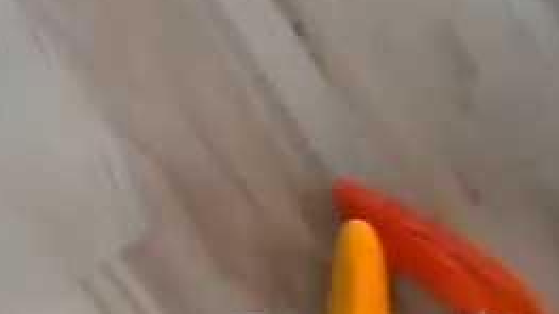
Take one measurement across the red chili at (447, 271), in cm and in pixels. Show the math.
Physical size: about 1.3 cm
Opposite edges: (430, 296), (468, 242)
Size in pixels = sqrt((468 - 430)^2 + (296 - 242)^2) = 66 px
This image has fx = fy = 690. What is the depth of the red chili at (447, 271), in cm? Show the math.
Depth = focal length * physical size / size in pixels = 690 * 1.3 / 66 = 13.6 cm
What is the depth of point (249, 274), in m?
0.149
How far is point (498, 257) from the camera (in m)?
0.147
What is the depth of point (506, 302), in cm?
13.8
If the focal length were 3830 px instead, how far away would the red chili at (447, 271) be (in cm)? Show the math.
Depth = focal length * physical size / size in pixels = 3830 * 1.3 / 66 = 75.4 cm
